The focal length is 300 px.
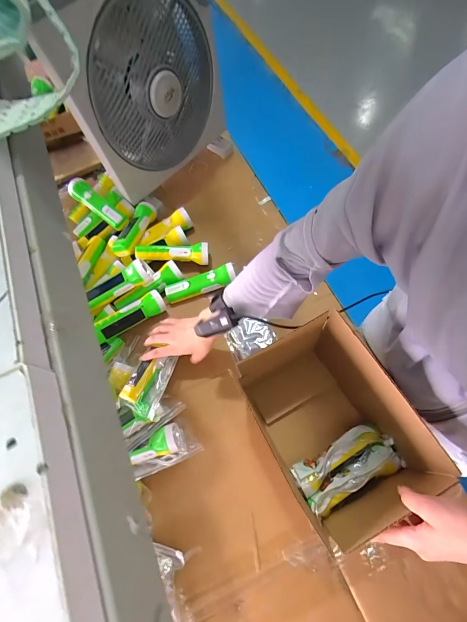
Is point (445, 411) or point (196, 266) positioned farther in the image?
point (196, 266)

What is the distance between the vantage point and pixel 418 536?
0.31 metres

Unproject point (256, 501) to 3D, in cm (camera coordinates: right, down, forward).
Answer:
(4.3, 35.2, 52.6)

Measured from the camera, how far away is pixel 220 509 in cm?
51.1

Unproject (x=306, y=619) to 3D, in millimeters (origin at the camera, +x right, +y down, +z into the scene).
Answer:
(121, 510, 458)

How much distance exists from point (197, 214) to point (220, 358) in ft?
1.33

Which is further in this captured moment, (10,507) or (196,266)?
(196,266)

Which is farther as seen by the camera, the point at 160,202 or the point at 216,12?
the point at 216,12

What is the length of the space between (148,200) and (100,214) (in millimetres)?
128

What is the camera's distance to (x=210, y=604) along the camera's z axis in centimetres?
46.1

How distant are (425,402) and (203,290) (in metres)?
0.48

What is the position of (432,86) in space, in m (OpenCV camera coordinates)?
(0.129, -0.145, 0.192)

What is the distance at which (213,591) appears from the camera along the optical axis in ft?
1.53

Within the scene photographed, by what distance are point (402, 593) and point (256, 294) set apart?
53.5cm

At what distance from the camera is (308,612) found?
0.46m

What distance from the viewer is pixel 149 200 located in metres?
0.81

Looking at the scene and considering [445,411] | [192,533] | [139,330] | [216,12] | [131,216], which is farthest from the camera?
[216,12]

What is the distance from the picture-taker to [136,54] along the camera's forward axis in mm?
585

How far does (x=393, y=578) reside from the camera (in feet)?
1.49

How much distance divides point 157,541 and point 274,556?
19.9 centimetres

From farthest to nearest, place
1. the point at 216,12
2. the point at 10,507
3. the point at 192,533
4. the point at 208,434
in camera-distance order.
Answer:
the point at 216,12 → the point at 208,434 → the point at 192,533 → the point at 10,507

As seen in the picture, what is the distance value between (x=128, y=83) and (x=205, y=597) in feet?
3.11

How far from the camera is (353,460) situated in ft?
1.59
